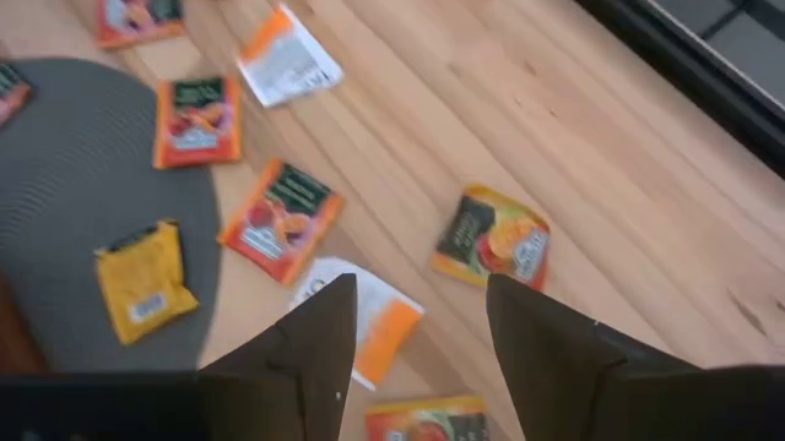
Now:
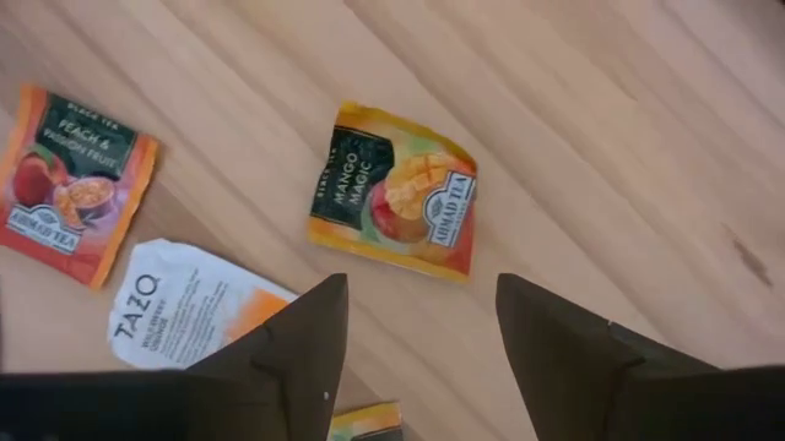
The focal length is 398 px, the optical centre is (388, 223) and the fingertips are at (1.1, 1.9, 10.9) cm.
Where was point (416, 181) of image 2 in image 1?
[509, 235]
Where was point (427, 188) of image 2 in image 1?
[517, 239]
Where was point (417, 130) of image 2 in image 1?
[512, 203]
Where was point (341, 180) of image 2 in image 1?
[460, 230]
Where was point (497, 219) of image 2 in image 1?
[560, 266]
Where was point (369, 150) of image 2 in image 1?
[481, 212]
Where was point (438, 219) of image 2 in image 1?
[523, 260]
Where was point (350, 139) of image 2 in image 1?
[470, 204]
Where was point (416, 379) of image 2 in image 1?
[497, 377]
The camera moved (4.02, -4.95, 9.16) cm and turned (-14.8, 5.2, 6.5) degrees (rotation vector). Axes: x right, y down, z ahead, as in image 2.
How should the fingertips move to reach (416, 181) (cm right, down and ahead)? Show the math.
In image 1: (509, 235)
Lens distortion: small
With the camera's turn undone = (509, 235) rotated by (14.8, -5.2, -6.5) degrees = (468, 120)
Shift in y = 120 - 181 = -61 px
Pixels from centre = 120 - 223 = -103 px
Depth = (focal length * move down - pixels from centre * move ahead) / shift = (398 * (-4.95) - (-103) * 9.16) / (-61) = (-1970.1 - (-943.48)) / (-61) = -1026.62 / (-61) = 16.8 cm
Right of the camera = (x - centre x) * depth / focal length = (416 - 388) * 16.8 / 398 = 1.2 cm
Down from the camera = (y - centre y) * depth / focal length = (181 - 223) * 16.8 / 398 = -1.8 cm
From the fingertips = (right, down, depth) - fingertips = (1.2, -1.8, 16.8) - (1.1, 1.9, 10.9) = (0.1, -3.7, 5.9) cm
Between the fingers? no
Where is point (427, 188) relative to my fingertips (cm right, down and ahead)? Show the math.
In image 1: (517, 239)
Lens distortion: small
With the camera's turn undone = (517, 239) rotated by (14.8, -5.2, -6.5) degrees = (476, 123)
Shift in y = 123 - 188 = -65 px
Pixels from centre = 123 - 223 = -100 px
Depth = (focal length * move down - pixels from centre * move ahead) / shift = (398 * (-4.95) - (-100) * 9.16) / (-65) = (-1970.1 - (-916)) / (-65) = -1054.1 / (-65) = 16.2 cm
Right of the camera = (x - centre x) * depth / focal length = (427 - 388) * 16.2 / 398 = 1.6 cm
Down from the camera = (y - centre y) * depth / focal length = (188 - 223) * 16.2 / 398 = -1.4 cm
From the fingertips = (right, down, depth) - fingertips = (1.6, -1.4, 16.2) - (1.1, 1.9, 10.9) = (0.5, -3.3, 5.3) cm
Between the fingers? no
